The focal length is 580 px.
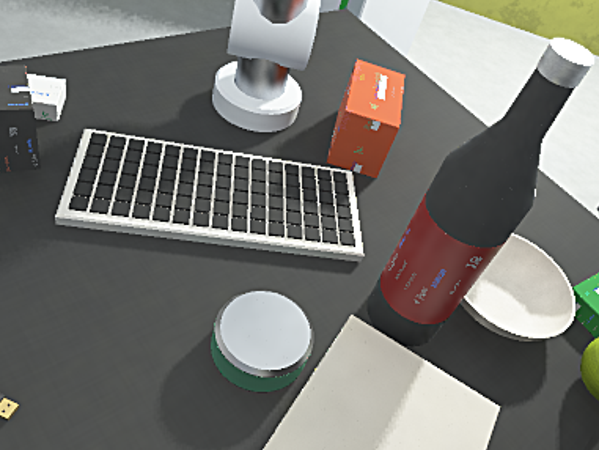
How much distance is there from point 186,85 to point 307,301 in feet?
1.134

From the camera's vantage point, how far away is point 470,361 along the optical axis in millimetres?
559

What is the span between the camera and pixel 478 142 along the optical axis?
420 millimetres

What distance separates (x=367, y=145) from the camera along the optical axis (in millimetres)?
679

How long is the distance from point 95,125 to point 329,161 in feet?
0.888

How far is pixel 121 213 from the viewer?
55.9 centimetres

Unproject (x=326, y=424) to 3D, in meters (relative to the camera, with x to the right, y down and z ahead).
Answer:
(0.022, 0.158, 0.458)

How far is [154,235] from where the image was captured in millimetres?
568

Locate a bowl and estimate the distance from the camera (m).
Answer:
(522,293), 0.632 m

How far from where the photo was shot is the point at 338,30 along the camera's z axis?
0.940 m

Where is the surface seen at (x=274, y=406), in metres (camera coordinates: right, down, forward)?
(-0.021, 0.151, 0.481)

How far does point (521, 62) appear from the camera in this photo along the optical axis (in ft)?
8.588

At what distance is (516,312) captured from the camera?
24.05 inches
